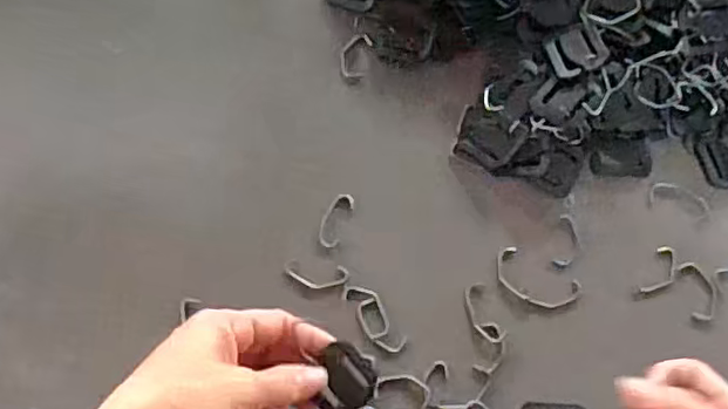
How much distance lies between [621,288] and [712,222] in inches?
2.98

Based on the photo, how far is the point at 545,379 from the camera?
429 millimetres

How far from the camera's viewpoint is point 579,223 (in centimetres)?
45.2

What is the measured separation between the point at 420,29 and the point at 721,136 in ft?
0.69

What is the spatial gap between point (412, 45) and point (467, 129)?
69mm

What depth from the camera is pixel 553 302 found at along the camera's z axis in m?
0.44

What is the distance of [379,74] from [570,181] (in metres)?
0.14

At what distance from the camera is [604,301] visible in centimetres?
44.1

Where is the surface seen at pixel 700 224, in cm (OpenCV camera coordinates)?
(21.7, 1.3, 45.3)

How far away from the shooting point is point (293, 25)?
49.4cm

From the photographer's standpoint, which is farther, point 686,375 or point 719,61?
point 719,61

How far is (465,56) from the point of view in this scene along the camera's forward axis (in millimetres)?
471

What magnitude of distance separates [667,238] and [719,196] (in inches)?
1.79

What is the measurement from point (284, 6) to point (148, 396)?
0.971 ft

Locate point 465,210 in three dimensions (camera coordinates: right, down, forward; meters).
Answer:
(0.066, 0.004, 0.455)

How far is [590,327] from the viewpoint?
0.44 m

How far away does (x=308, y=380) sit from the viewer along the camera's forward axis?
364 millimetres

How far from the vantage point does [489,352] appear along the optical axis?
17.06 inches

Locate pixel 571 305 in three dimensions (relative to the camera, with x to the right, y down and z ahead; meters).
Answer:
(0.130, 0.063, 0.441)

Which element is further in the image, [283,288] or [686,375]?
[283,288]

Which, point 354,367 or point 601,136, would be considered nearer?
point 354,367
